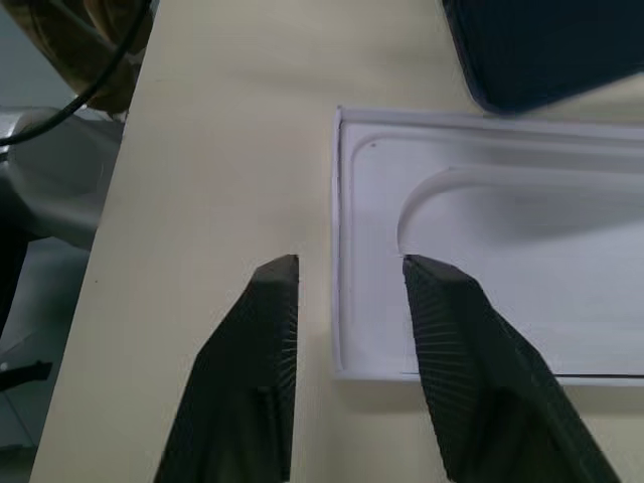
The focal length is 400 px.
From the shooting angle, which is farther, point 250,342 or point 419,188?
point 419,188

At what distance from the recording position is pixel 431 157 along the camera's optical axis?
0.462ft

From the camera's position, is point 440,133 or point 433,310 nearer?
point 433,310

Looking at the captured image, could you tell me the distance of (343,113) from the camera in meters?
0.15

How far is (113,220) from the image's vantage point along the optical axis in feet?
0.46

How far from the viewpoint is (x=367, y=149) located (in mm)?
143

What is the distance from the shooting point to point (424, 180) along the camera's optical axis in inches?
5.43

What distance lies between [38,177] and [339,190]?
25.6 cm

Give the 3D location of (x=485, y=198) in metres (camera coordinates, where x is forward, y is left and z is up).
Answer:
(0.137, -0.059, 0.015)

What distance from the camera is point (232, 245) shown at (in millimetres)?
133

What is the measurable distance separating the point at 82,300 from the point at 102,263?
1.4cm

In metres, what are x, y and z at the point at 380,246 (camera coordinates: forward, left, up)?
(0.123, -0.020, -0.001)

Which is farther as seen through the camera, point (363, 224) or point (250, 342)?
point (363, 224)

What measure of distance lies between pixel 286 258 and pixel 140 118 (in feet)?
0.35

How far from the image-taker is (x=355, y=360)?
103 mm

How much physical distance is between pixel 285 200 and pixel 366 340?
0.06 m

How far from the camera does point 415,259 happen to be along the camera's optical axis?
94mm

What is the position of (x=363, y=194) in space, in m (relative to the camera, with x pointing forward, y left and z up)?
(0.136, -0.016, 0.016)

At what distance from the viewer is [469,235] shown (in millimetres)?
132

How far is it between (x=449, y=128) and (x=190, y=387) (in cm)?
12.3

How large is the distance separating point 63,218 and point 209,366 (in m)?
0.30
